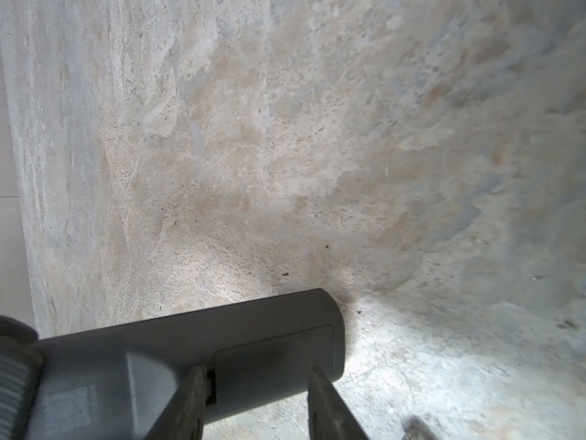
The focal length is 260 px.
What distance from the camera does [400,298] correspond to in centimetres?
12.1

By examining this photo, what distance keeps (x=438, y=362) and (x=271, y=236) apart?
0.091 meters

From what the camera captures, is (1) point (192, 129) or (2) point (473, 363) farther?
(1) point (192, 129)

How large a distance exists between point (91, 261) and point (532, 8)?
32.4 centimetres

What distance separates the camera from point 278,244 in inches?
5.64

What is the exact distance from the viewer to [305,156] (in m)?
0.133

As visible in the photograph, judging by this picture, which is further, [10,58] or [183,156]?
[10,58]

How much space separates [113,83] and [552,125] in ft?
0.840

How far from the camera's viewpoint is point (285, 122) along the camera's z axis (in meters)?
0.136

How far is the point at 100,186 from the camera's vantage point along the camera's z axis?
0.699ft

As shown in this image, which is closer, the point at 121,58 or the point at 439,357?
the point at 439,357

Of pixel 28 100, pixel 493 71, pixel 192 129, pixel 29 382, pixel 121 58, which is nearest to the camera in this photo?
pixel 29 382

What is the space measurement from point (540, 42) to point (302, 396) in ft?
0.551

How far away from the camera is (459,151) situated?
0.109 meters

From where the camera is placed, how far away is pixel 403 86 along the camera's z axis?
0.115 metres

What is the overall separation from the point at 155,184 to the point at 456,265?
0.606ft

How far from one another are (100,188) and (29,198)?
178 millimetres

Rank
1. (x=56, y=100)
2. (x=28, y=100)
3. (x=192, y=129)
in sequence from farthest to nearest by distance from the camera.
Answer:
(x=28, y=100) → (x=56, y=100) → (x=192, y=129)

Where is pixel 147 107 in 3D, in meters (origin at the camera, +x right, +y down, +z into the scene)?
(-0.107, -0.076, 0.178)

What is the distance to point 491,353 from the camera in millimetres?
110

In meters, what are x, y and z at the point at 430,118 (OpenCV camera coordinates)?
(0.051, -0.036, 0.112)

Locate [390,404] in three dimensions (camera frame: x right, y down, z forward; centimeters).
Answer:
(4.4, 8.1, 12.5)

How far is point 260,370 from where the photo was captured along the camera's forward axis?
9.9 centimetres
